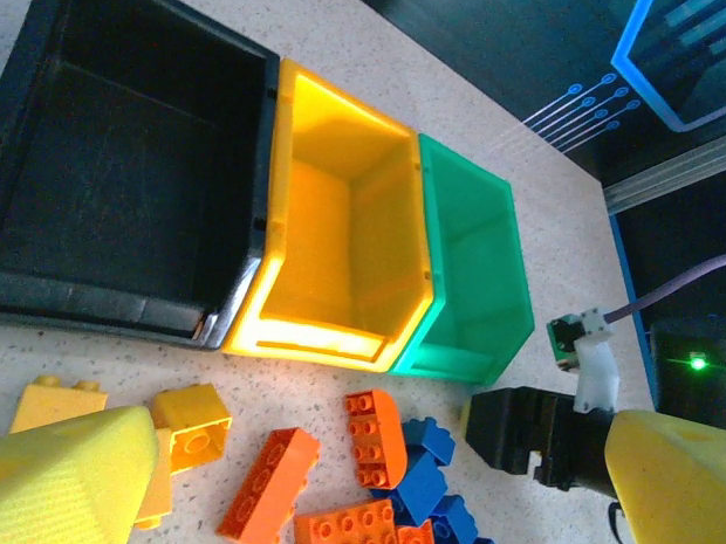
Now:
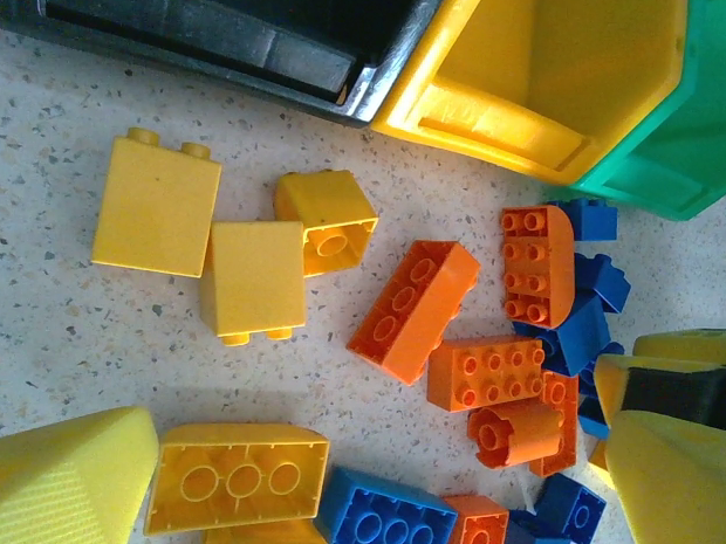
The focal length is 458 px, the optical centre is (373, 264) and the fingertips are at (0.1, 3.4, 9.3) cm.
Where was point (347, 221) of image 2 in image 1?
[206, 423]
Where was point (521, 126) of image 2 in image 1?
[334, 337]
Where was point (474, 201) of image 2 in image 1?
[320, 392]
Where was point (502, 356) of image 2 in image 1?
[354, 518]
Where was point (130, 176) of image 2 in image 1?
[34, 411]
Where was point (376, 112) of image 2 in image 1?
[222, 341]
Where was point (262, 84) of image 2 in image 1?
[138, 333]
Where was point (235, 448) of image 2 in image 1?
out of view
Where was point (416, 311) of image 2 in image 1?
[267, 489]
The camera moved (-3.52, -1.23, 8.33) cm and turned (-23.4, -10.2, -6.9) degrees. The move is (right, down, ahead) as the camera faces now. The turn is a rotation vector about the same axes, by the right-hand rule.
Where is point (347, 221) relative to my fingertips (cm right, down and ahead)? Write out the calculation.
Match in image 1: (206, 423)
Lens distortion: small
Without the rotation = (206, 423) rotated by (23.4, 10.2, 6.9) degrees = (294, 213)
Parallax in x = 294 − 347 = -53 px
Pixels from centre = 294 − 373 = -79 px
Depth = (focal length × move right − pixels from centre × move ahead) / parallax = (458 × (-3.52) − (-79) × 8.33) / (-53) = (-1612.16 − (-658.07)) / (-53) = -954.09 / (-53) = 18.0 cm
Right of the camera = (x − centre x) × depth / focal length = (347 − 373) × 18.0 / 458 = -1.0 cm
Down from the camera = (y − centre y) × depth / focal length = (221 − 264) × 18.0 / 458 = -1.7 cm
From the fingertips = (right, down, depth) − fingertips = (-1.0, -1.7, 18.0) − (0.1, 3.4, 9.3) = (-1.1, -5.1, 8.7) cm
Between the fingers? no
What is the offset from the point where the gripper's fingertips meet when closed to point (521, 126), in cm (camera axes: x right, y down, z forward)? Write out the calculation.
Match in image 1: (334, 337)
Lens distortion: small
Without the rotation = (334, 337) rotated by (23.4, 10.2, 6.9) degrees = (420, 147)
Parallax in x = 420 − 521 = -101 px
Pixels from centre = 420 − 373 = 47 px
Depth = (focal length × move right − pixels from centre × move ahead) / parallax = (458 × (-3.52) − 47 × 8.33) / (-101) = (-1612.16 − 391.51) / (-101) = -2003.67 / (-101) = 19.8 cm
Right of the camera = (x − centre x) × depth / focal length = (521 − 373) × 19.8 / 458 = 6.4 cm
Down from the camera = (y − centre y) × depth / focal length = (126 − 264) × 19.8 / 458 = -6.0 cm
From the fingertips = (right, down, depth) − fingertips = (6.4, -6.0, 19.8) − (0.1, 3.4, 9.3) = (6.3, -9.4, 10.5) cm
Between the fingers? no
